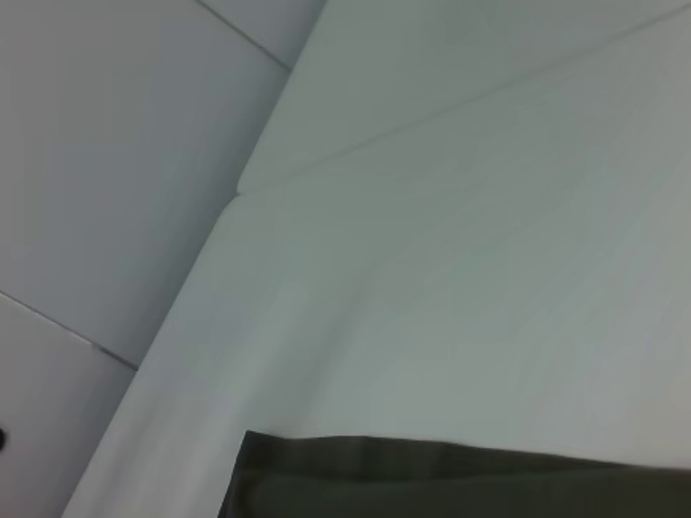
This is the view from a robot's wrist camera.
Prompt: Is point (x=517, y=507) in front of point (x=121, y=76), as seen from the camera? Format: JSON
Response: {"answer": true}

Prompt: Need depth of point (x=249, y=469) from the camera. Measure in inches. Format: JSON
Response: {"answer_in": 25.3}

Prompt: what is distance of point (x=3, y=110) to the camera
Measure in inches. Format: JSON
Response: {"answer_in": 39.3}

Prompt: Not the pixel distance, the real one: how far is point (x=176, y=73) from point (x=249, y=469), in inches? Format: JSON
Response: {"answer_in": 23.5}

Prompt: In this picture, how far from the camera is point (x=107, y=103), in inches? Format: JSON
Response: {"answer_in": 41.6}

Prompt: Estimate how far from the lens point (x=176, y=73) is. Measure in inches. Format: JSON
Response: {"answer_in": 43.2}

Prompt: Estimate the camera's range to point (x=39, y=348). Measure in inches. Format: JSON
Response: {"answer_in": 39.7}

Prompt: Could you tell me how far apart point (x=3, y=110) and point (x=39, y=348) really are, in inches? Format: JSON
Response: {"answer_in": 10.1}

